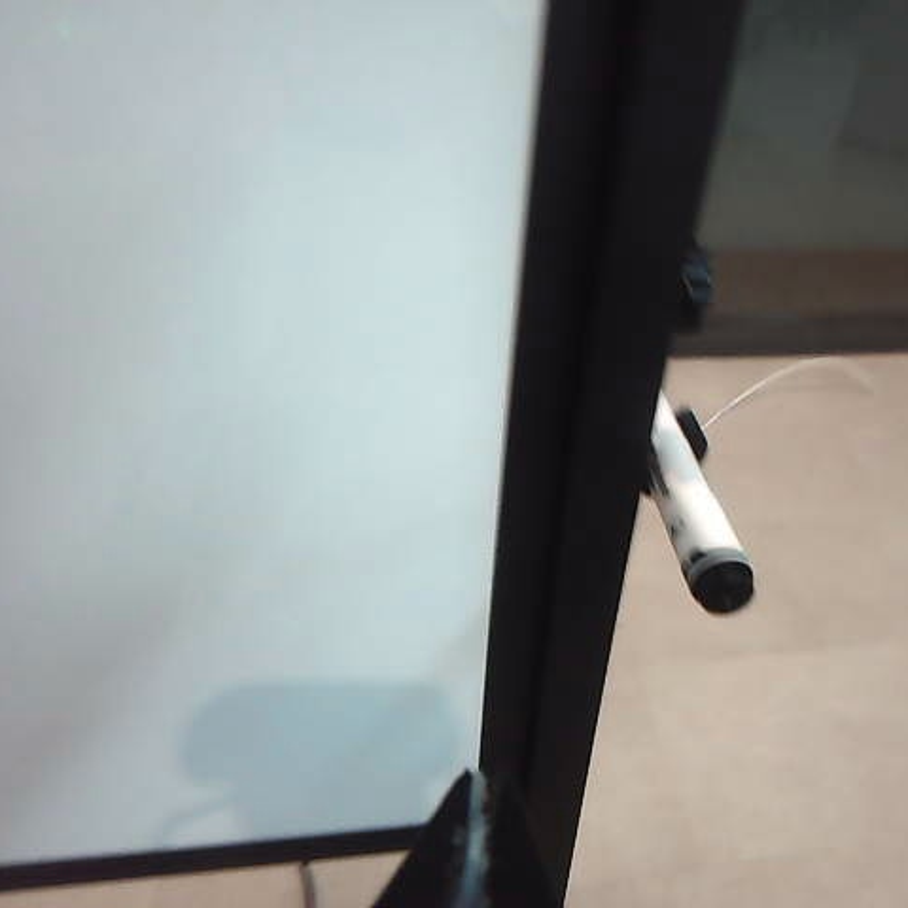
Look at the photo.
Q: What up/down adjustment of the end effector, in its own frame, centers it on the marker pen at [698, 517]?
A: The gripper should go 40mm down.
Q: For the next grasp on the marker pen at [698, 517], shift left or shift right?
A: Confirmed: right.
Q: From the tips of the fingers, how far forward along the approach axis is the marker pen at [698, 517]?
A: I'd say 107mm.
